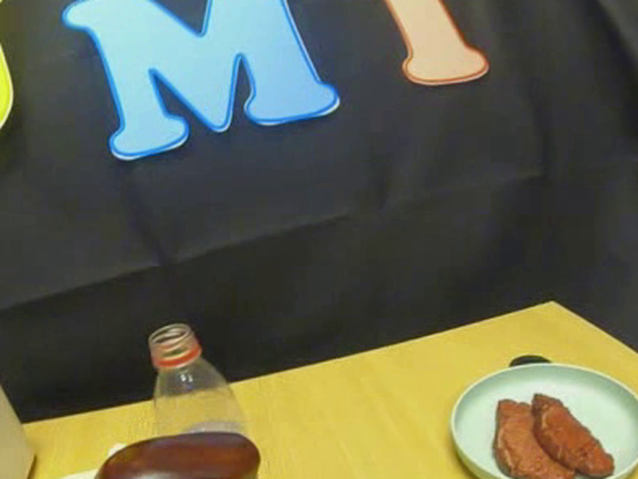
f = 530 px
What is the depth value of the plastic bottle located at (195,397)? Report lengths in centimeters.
About 31.4 cm.
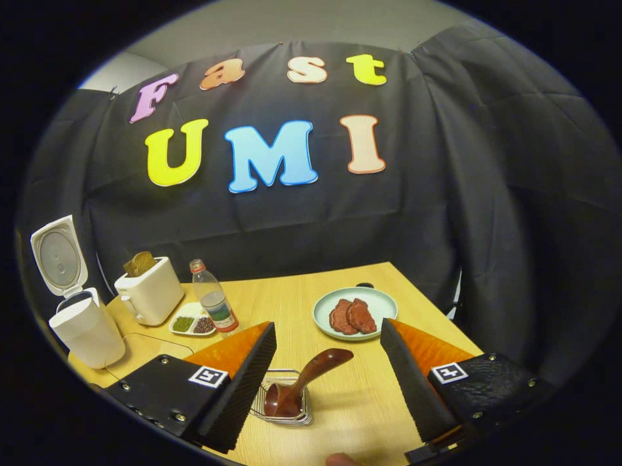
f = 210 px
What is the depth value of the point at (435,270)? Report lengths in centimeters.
About 81.5 cm.
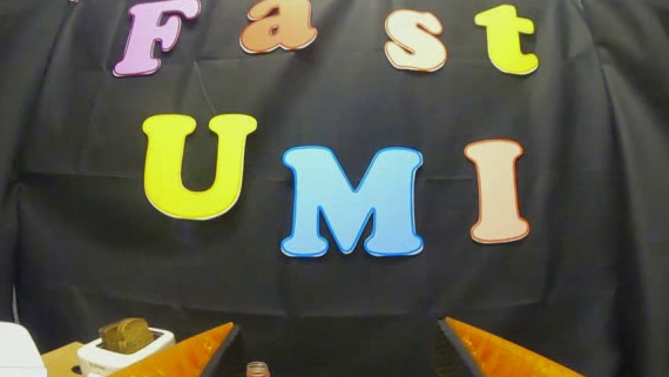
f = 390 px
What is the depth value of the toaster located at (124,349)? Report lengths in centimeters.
About 55.5 cm.
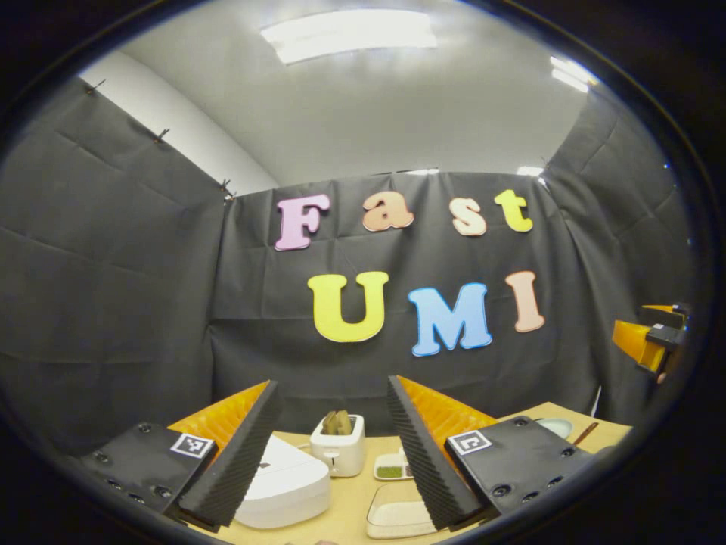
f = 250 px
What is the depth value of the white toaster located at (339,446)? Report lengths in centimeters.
About 45.8 cm.
